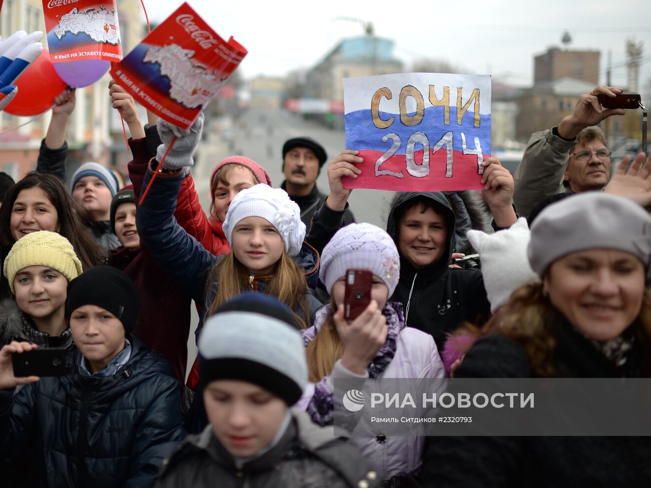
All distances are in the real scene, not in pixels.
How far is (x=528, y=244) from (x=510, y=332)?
0.30 m

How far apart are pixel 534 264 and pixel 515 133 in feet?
146

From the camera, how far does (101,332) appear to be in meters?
2.65

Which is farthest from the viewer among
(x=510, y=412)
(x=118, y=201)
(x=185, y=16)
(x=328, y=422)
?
(x=118, y=201)

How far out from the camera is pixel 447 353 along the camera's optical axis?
2.51m

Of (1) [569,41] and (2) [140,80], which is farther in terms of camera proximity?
(1) [569,41]

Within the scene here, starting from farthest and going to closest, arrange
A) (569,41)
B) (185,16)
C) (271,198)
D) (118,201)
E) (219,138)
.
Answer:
(219,138) → (569,41) → (118,201) → (271,198) → (185,16)

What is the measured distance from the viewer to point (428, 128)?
3.21m

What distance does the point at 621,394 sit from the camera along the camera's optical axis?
70.7 inches

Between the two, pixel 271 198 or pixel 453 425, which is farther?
pixel 271 198

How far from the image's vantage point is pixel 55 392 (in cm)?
261

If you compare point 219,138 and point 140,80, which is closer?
point 140,80

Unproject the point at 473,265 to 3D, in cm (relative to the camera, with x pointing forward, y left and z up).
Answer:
(345, -83, -12)

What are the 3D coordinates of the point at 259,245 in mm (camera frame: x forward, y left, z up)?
(2960, 316, -7)

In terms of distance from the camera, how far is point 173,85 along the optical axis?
2561mm

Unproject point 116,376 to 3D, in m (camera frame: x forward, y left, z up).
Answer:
(2.60, 0.88, -0.56)

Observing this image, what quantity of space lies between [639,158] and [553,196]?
46.0 inches

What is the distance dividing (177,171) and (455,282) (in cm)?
147

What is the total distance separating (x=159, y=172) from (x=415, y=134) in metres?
1.32

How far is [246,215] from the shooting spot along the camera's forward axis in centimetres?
300

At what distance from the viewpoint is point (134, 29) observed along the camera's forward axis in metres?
44.2

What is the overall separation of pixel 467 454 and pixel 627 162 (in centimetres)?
131

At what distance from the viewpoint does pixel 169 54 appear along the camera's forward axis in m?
2.55
